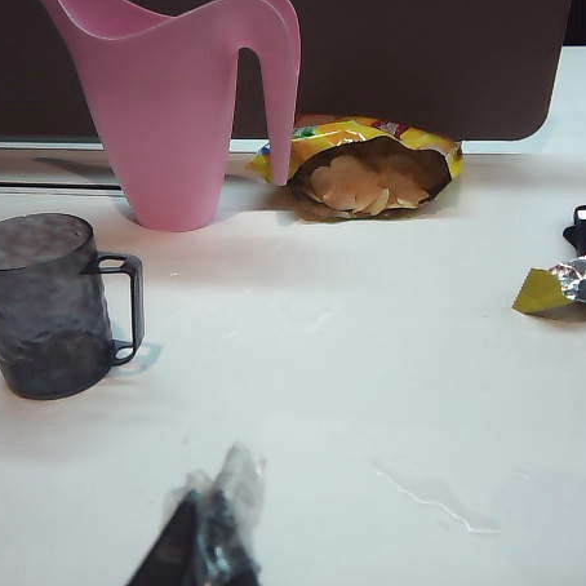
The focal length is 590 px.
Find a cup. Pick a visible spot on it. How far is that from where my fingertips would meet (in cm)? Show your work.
Where the fingertips would meet: pixel (205, 502), depth ≈ 9.6 cm
Cup: pixel (34, 269), depth ≈ 32.9 cm
Forward = object depth - fingertip depth = 32.9 - 9.6 = 23.3 cm
Right of the fingertips ≈ -11.8 cm
Down from the fingertips ≈ -4.0 cm
Distance = √(forward² + right² + down²) = √(23.3² + (-11.8)² + (-4.0)²) = 26.4 cm
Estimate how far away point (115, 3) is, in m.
0.553
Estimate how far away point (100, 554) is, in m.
0.281
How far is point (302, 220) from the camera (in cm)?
59.1
